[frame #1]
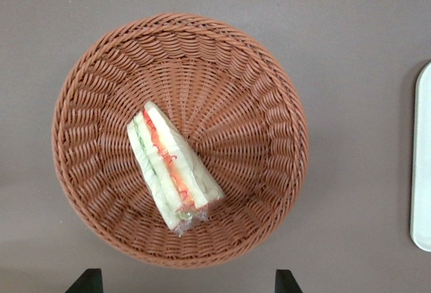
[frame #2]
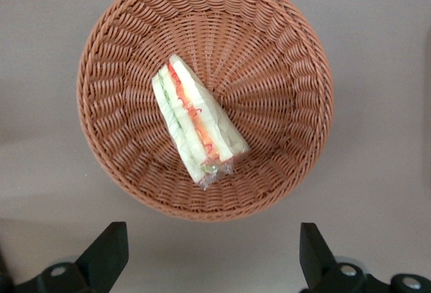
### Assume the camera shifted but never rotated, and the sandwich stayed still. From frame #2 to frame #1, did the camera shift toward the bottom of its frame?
No

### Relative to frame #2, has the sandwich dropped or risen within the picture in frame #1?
Dropped

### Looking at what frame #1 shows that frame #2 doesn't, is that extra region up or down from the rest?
Up

